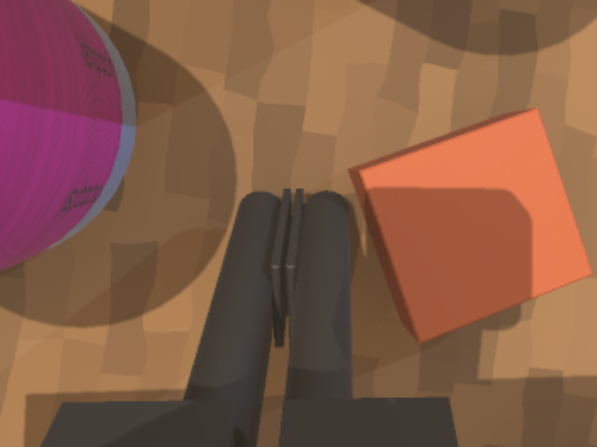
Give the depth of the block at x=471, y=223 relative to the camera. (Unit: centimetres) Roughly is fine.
13 centimetres

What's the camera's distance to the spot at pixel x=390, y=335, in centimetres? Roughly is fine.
15 centimetres

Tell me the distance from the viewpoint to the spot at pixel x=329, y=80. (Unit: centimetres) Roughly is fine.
15 centimetres

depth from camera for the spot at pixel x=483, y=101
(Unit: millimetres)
151 millimetres

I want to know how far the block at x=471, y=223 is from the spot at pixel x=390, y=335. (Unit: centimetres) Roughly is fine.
4 centimetres

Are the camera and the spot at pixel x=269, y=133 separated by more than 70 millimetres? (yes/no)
yes

